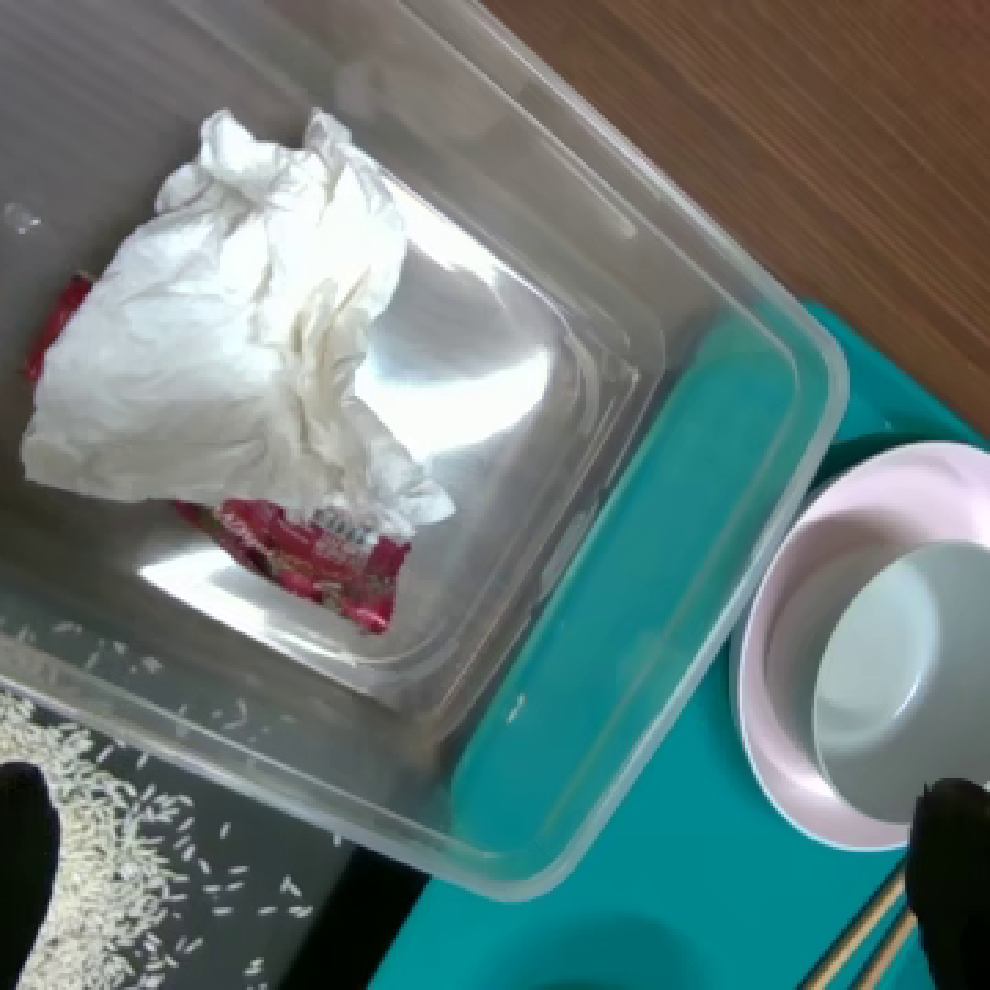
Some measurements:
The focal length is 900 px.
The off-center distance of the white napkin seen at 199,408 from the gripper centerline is eight centimetres to the left.
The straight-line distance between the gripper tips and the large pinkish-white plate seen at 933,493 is thirty-six centimetres.
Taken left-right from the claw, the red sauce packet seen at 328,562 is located five centimetres to the left.
